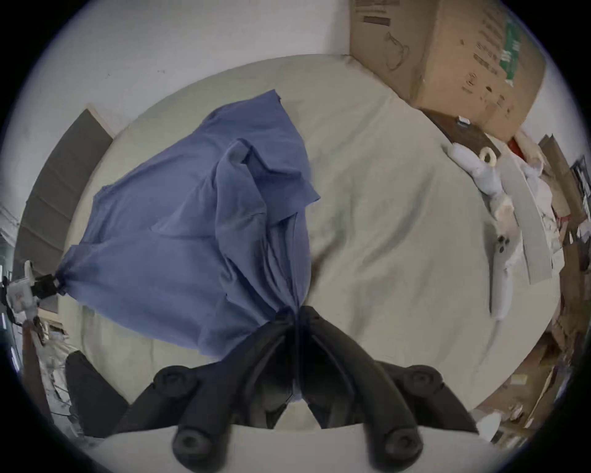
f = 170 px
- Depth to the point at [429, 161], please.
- 207mm
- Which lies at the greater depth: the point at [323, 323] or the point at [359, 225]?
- The point at [359, 225]
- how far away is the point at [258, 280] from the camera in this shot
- 149mm
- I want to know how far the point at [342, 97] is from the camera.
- 288mm
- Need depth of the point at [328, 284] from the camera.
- 166mm
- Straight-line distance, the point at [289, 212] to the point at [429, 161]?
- 239mm
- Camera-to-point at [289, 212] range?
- 183mm
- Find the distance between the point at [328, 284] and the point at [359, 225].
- 72mm
